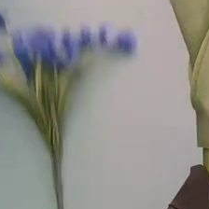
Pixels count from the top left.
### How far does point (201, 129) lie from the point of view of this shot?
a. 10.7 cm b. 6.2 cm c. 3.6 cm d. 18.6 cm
a

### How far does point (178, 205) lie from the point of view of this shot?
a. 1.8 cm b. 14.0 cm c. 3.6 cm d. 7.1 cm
d

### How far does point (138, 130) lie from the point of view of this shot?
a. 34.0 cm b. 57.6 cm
a

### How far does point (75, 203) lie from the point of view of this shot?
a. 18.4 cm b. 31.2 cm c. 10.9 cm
b

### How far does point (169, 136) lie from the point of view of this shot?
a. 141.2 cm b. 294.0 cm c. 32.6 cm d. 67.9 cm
c

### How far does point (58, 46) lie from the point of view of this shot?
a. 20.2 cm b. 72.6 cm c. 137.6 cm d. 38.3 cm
d

